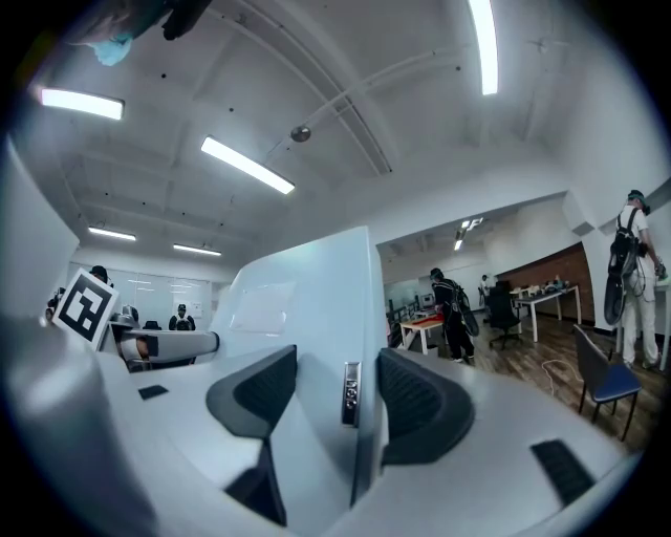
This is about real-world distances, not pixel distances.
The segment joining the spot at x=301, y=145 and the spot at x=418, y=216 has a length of 219 cm.
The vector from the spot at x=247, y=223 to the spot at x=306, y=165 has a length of 262 cm.
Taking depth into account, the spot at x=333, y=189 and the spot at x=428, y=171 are 193 cm apart.
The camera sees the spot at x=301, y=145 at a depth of 213 cm.
